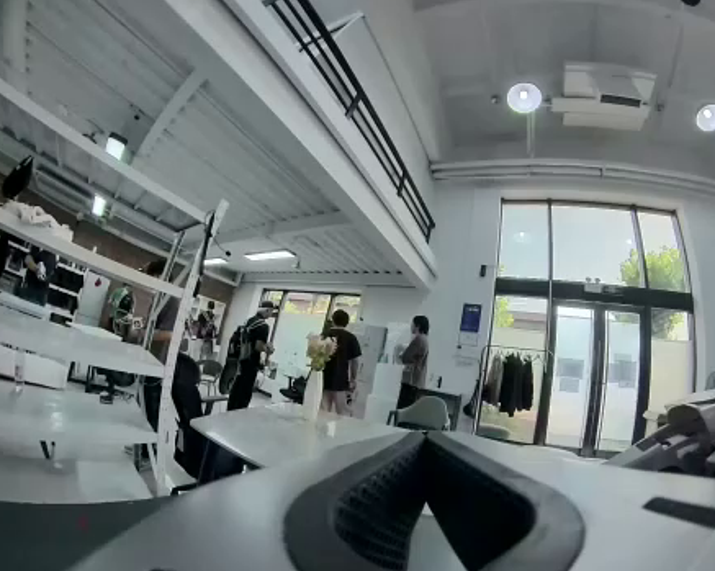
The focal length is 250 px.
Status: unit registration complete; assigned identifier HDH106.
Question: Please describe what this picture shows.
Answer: The picture shows a bright, high-ceilinged indoor workspace with white tables and shelving, several people standing in the background, and large windows letting in daylight.

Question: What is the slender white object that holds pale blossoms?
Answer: It is a vase.

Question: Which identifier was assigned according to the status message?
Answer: HDH106

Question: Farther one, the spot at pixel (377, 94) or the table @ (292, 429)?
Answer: The spot at pixel (377, 94).

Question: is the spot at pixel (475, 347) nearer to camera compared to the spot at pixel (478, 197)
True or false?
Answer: True.

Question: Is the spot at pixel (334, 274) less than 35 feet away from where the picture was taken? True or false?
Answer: True.

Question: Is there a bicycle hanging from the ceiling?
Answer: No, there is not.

